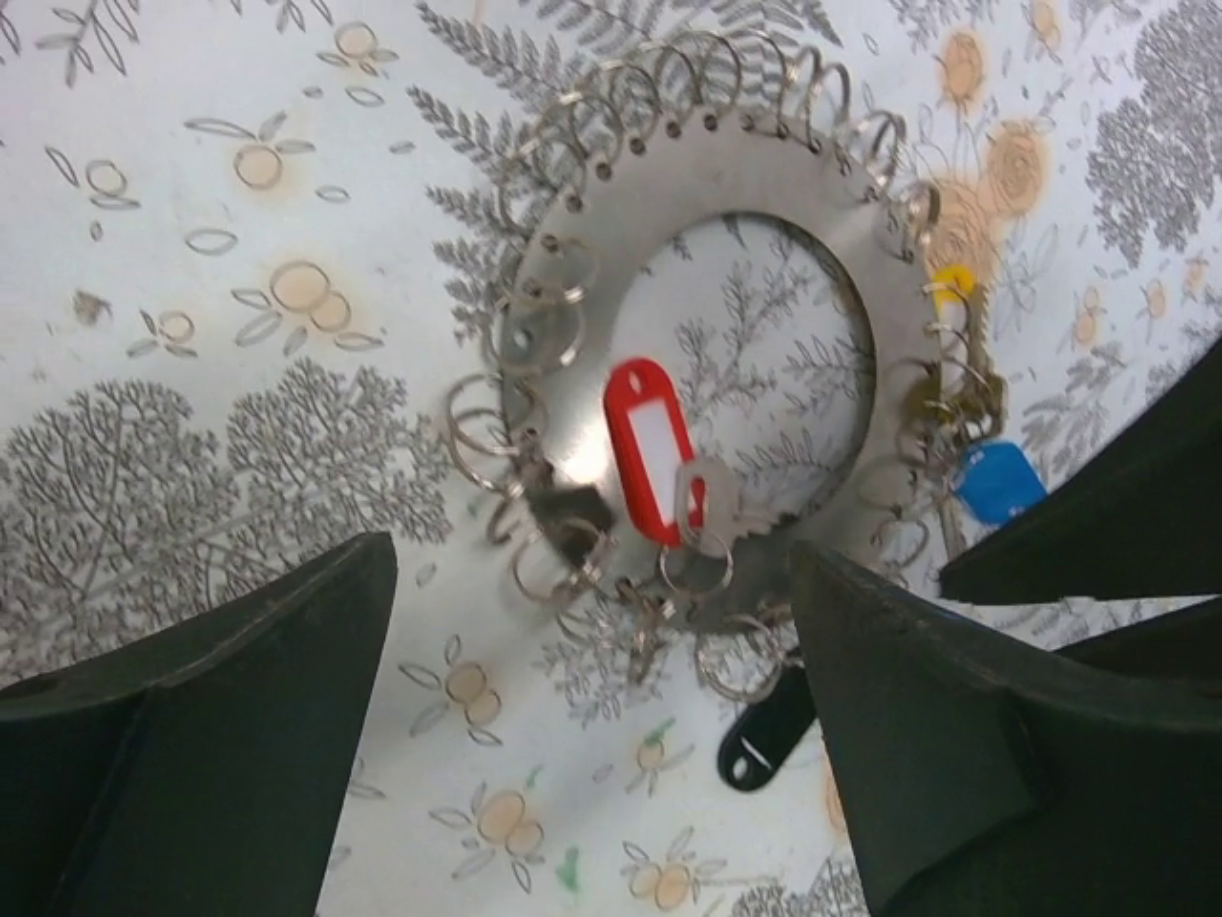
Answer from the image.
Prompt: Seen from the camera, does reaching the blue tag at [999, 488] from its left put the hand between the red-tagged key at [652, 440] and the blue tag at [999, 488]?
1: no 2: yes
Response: 2

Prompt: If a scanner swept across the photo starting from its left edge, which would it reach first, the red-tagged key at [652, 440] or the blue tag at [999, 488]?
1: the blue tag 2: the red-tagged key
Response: 2

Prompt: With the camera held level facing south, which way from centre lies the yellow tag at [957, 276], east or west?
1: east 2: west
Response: 2

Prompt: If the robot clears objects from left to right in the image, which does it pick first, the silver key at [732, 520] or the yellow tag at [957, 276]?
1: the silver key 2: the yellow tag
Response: 1

